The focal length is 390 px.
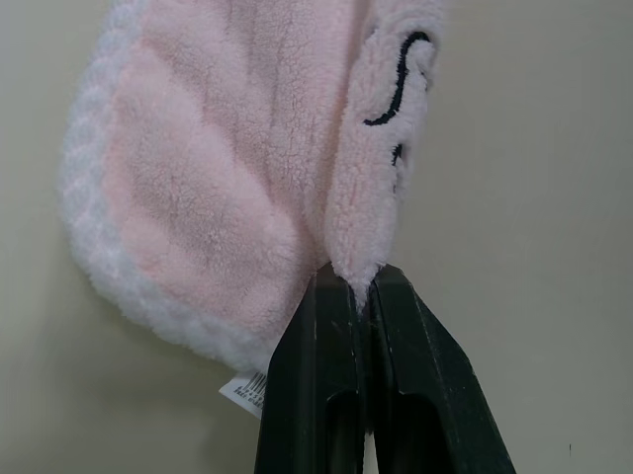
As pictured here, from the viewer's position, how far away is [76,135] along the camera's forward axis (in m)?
0.101

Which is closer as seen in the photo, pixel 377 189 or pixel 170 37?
pixel 377 189

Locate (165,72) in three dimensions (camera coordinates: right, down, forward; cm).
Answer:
(-4.0, -4.4, 10.4)

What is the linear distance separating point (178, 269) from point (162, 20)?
6.9 centimetres

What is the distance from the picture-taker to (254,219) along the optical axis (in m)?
0.093

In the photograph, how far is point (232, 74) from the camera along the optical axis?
10.1 centimetres

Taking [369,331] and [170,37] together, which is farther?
[170,37]

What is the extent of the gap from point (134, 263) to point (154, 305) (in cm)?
1.3

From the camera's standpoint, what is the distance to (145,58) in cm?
10.5

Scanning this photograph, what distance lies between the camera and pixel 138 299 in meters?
0.090

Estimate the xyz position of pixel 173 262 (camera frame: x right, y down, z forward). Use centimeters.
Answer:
(-3.4, 0.6, 9.4)

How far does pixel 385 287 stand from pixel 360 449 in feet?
0.090

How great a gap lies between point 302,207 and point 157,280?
0.038 meters

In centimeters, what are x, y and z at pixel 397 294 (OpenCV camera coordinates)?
(1.5, 1.0, 7.1)

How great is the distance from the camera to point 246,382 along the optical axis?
9.0 centimetres

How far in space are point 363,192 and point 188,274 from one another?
4.6 centimetres

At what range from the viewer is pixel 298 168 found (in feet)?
0.301

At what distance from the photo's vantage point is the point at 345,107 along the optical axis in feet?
0.280

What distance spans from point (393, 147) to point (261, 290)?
0.141ft

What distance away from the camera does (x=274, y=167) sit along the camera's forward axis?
3.71 inches
